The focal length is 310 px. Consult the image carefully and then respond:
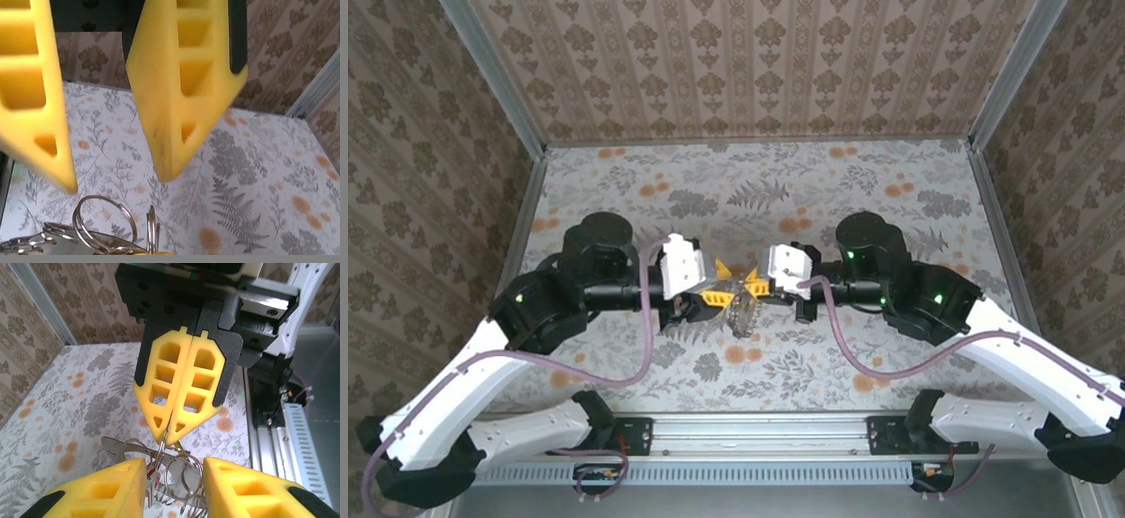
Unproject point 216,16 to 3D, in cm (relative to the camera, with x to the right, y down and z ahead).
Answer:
(1.3, -3.1, 9.2)

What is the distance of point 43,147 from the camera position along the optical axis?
0.079m

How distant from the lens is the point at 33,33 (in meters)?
0.077

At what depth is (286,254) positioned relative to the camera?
1.752ft

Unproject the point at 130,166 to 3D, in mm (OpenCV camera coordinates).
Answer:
(-73, 70, 558)

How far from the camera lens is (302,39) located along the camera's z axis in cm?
77.9

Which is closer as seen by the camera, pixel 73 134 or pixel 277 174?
pixel 73 134

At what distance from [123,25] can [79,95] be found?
1.768ft

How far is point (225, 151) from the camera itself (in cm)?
67.5

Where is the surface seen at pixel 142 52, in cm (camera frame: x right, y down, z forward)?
(-1.0, -2.6, 11.1)

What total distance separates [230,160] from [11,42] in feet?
2.009

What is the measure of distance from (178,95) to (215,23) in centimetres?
2.3

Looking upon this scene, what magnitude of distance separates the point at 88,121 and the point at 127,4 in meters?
0.498

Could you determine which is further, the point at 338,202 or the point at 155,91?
the point at 338,202

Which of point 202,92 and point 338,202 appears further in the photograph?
point 338,202

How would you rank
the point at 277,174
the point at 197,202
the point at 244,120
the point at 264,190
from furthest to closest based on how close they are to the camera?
the point at 244,120 > the point at 277,174 > the point at 264,190 > the point at 197,202

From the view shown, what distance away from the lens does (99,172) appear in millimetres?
525

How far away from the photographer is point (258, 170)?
66.4 centimetres

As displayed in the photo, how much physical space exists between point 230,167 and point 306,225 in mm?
180

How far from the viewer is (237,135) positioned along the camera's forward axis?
2.389ft

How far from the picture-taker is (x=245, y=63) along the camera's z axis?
9.5cm

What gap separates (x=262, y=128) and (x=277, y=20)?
250mm

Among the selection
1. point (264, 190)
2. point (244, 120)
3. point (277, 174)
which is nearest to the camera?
point (264, 190)
